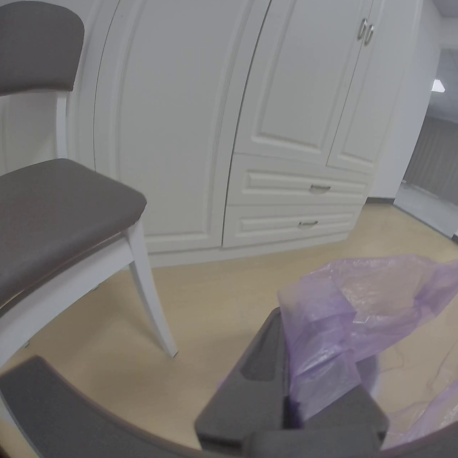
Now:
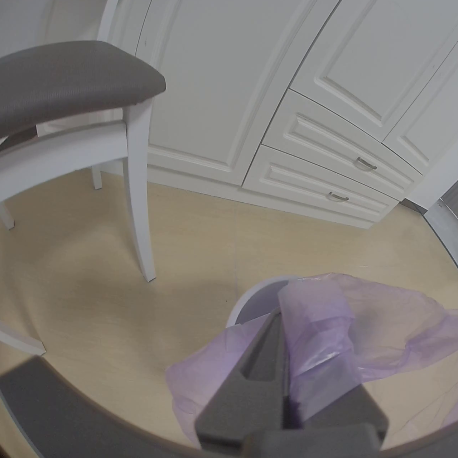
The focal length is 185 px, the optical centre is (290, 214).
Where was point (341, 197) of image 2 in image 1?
[310, 222]
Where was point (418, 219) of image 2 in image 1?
[389, 210]
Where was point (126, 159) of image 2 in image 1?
[132, 262]
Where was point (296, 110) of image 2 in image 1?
[245, 168]
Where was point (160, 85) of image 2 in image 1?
[143, 204]
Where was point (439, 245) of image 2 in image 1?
[418, 223]
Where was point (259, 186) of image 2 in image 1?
[237, 241]
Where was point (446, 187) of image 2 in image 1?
[401, 171]
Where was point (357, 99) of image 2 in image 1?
[292, 139]
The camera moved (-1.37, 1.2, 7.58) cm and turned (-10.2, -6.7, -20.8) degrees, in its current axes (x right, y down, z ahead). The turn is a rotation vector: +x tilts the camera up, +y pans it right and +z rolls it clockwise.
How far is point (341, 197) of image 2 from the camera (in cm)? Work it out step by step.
Same point in image 1: (310, 222)
Lens distortion: small
Without the rotation = (310, 222) rotated by (10.2, 6.7, 20.8) degrees = (334, 200)
Shift in x = 334 - 341 = -7 px, too small to triangulate
Depth by eye ≈ 78.7 cm
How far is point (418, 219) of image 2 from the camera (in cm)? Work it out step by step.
Same point in image 1: (389, 210)
Lens distortion: too large to triangulate
Depth by eye ≈ 190.6 cm
